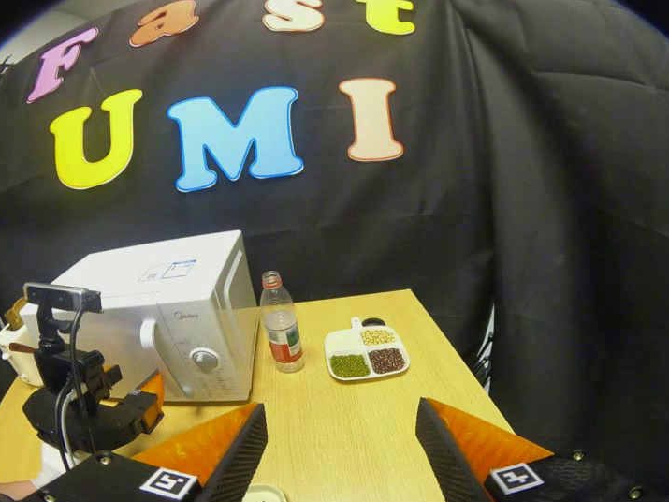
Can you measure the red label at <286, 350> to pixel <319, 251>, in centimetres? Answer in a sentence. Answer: The direct distance between the red label at <286, 350> and pixel <319, 251> works out to 38.8 cm.
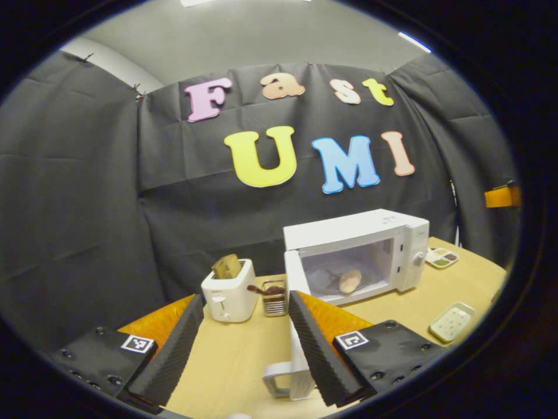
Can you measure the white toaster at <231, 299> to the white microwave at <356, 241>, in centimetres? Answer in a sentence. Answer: The direct distance between the white toaster at <231, 299> and the white microwave at <356, 241> works out to 37.3 cm.
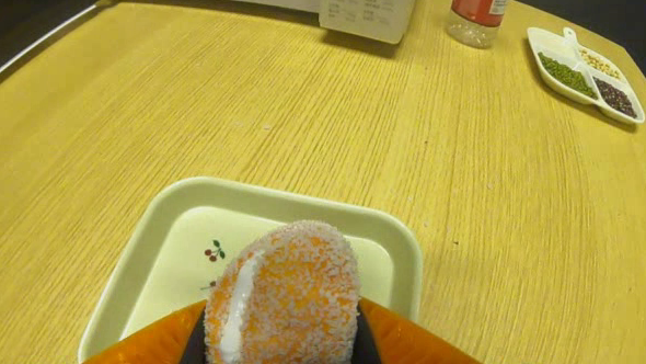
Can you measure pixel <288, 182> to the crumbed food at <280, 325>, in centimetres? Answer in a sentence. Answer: The direct distance between pixel <288, 182> and the crumbed food at <280, 325> works out to 11.6 cm.
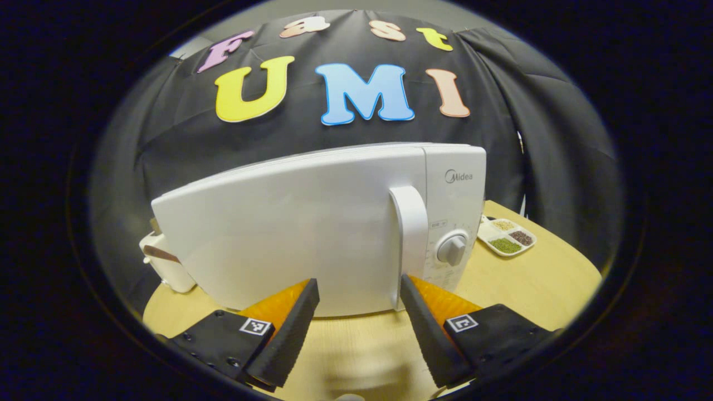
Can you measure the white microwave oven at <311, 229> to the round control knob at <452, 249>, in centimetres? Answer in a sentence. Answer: The direct distance between the white microwave oven at <311, 229> and the round control knob at <452, 249> works out to 14.8 cm.
